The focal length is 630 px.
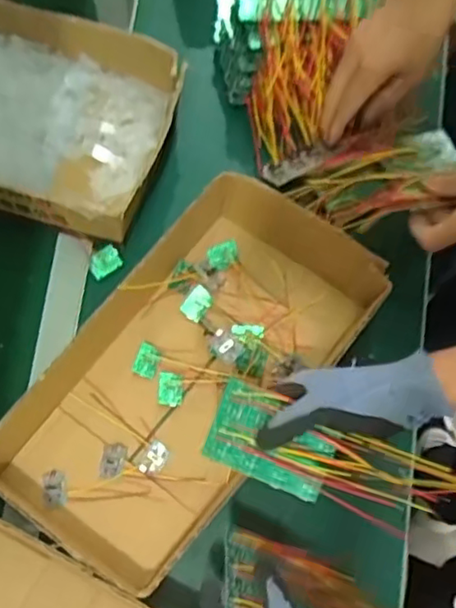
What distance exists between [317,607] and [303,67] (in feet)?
1.88

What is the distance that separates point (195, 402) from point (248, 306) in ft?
0.41

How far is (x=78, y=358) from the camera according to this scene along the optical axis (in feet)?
2.10

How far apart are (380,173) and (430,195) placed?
0.194 ft

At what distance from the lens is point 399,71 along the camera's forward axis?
710mm

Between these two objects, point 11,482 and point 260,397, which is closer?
point 260,397

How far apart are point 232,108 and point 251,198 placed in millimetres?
163

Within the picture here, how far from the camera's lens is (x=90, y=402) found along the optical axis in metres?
0.68

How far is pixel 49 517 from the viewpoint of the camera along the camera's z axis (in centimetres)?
63.3

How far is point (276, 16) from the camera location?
0.77 meters

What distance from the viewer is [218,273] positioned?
2.413 feet

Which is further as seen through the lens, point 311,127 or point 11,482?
point 311,127

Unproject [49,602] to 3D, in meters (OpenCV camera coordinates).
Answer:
(-0.184, 0.305, 0.589)

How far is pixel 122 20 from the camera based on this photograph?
85.8cm

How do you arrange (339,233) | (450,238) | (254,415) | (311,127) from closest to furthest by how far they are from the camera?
(254,415)
(450,238)
(339,233)
(311,127)

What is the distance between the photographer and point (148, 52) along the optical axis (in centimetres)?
79.0

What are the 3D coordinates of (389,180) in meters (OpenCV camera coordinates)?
(0.156, -0.113, 0.663)

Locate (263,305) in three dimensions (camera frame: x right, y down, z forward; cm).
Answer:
(3.9, 0.6, 72.7)

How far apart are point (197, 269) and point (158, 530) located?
0.962ft

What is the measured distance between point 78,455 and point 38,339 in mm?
148

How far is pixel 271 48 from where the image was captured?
30.54 inches

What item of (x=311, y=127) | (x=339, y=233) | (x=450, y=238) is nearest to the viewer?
(x=450, y=238)

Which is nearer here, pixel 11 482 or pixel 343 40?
pixel 11 482
